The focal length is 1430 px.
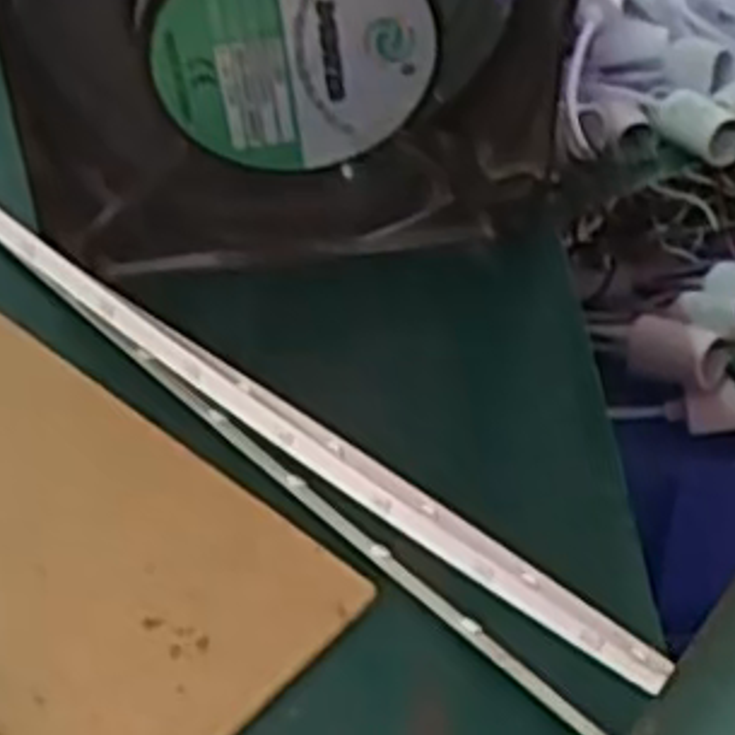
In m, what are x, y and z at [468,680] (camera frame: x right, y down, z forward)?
(0.019, 0.059, 0.267)

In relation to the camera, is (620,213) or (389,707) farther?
(620,213)

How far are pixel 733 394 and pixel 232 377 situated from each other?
0.44 metres

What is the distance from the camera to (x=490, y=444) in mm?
311

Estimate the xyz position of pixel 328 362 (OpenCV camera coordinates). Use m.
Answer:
(-0.008, -0.001, 0.322)

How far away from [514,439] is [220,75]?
0.327ft

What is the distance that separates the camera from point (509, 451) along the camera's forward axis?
0.31 meters

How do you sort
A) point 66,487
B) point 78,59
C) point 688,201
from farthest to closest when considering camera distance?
point 688,201, point 78,59, point 66,487

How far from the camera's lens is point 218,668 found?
0.27 metres

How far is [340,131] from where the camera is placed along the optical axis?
321mm

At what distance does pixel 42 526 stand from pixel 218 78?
0.10 metres

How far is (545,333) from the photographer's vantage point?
13.37 inches

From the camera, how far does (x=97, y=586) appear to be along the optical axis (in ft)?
0.93

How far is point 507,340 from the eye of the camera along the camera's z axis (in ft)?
1.10

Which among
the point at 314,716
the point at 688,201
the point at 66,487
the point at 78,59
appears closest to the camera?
the point at 314,716

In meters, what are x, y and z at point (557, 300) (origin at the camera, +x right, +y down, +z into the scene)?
(0.047, -0.017, 0.350)

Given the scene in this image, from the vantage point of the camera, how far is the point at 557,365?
330 mm

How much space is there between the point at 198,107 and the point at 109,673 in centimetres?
12.0

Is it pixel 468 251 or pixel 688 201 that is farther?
pixel 688 201

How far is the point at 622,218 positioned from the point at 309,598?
49.5cm

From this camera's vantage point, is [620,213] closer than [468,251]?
No

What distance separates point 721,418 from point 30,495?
469 millimetres

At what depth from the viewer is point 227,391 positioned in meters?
0.30
